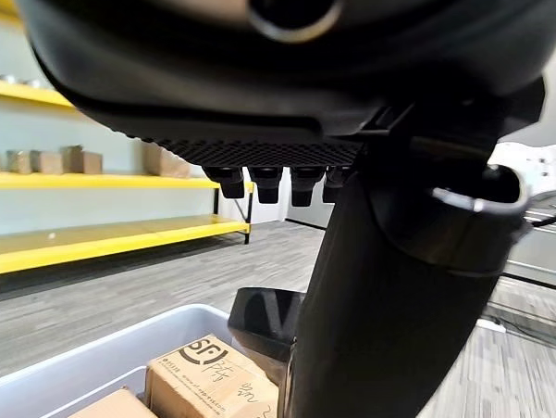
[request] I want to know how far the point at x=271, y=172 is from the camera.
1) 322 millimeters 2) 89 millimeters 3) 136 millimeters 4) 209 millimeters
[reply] 3
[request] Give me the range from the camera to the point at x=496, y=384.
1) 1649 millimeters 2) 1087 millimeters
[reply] 2
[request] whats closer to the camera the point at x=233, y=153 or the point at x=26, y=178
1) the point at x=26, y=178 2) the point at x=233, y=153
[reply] 2
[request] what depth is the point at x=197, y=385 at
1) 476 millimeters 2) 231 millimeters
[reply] 1
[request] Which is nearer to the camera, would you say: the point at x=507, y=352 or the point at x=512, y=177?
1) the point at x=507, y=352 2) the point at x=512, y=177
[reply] 2
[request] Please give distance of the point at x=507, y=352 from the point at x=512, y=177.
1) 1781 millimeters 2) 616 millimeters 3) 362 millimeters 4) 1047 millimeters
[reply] 1
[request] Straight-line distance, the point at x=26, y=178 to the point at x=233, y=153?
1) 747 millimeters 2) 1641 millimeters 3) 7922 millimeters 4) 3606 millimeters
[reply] 2
